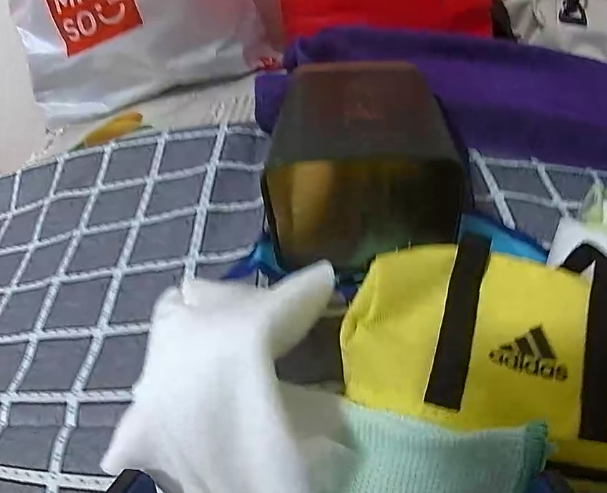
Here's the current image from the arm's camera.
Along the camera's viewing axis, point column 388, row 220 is 181 mm out.
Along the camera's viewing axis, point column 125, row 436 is 101 mm out.
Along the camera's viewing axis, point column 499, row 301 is 132 mm out.
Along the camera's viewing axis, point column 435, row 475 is 102 mm out.
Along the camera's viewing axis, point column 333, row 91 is 212 mm out.
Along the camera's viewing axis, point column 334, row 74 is 232 mm out.
